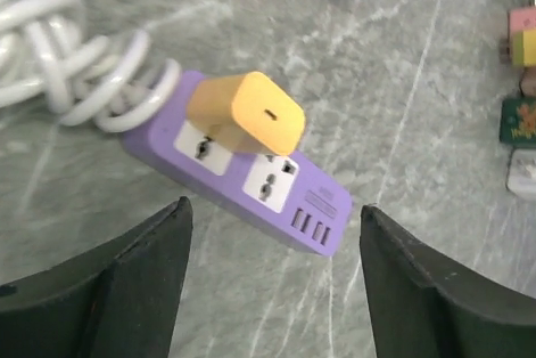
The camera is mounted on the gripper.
the small yellow-orange plug at (247, 112) offset from gripper (L/R): left: 1.5 cm
tool tip to the small yellow-orange plug at (247, 112) along axis: 6.3 cm
